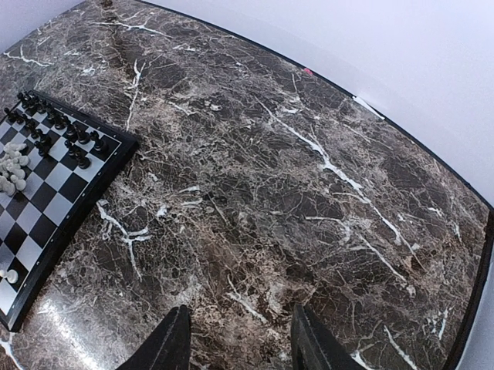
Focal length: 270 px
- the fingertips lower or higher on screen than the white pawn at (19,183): lower
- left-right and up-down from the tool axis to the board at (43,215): left 0.232 meters; down 0.053 meters
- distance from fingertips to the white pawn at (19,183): 0.336 meters
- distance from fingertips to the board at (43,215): 0.280 meters
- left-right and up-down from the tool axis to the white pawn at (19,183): left 0.287 meters; down 0.023 meters
